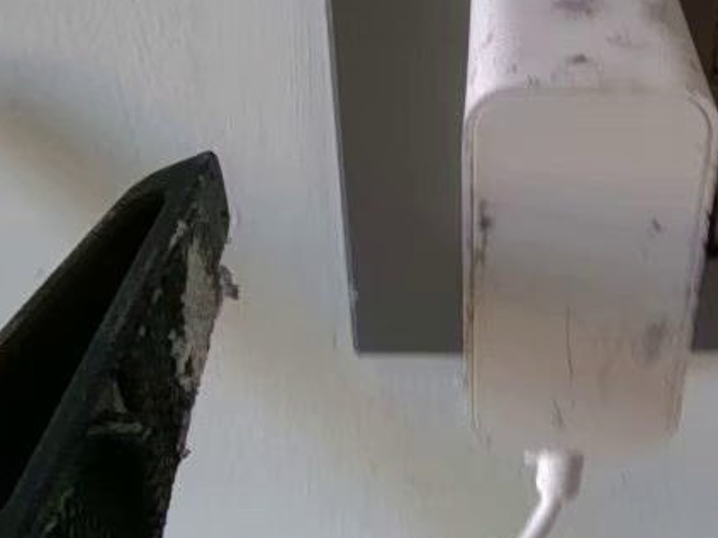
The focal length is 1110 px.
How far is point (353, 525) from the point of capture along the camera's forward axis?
0.785ft

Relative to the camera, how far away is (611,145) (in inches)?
5.05

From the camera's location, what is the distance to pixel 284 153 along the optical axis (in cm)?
18.9

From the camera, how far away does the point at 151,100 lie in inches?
7.31

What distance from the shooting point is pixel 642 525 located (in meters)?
0.230

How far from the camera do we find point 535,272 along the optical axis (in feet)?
0.458

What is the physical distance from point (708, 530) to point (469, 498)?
0.052 meters

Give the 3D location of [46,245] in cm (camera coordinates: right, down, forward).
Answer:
(-5.4, -0.4, 20.6)

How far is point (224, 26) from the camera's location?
176mm

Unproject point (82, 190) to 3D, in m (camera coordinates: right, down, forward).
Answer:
(-0.046, -0.014, 0.198)

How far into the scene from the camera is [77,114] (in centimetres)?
18.9

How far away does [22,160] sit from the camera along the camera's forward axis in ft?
0.642

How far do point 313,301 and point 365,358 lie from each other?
0.016 m

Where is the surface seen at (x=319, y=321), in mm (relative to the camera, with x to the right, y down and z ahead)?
(-6, 10, 210)
